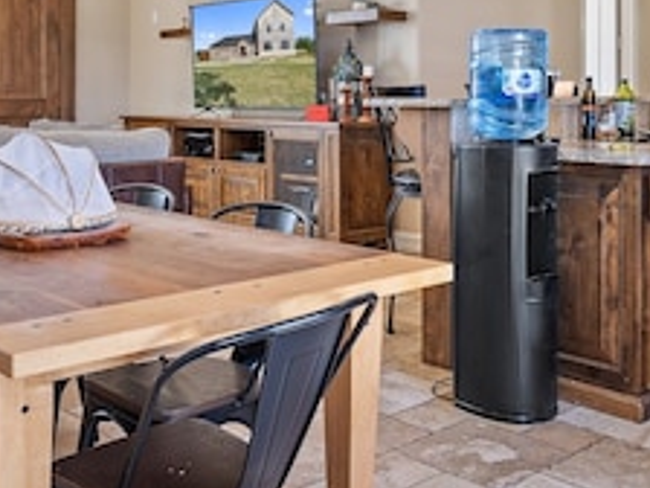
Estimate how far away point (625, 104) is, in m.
4.059
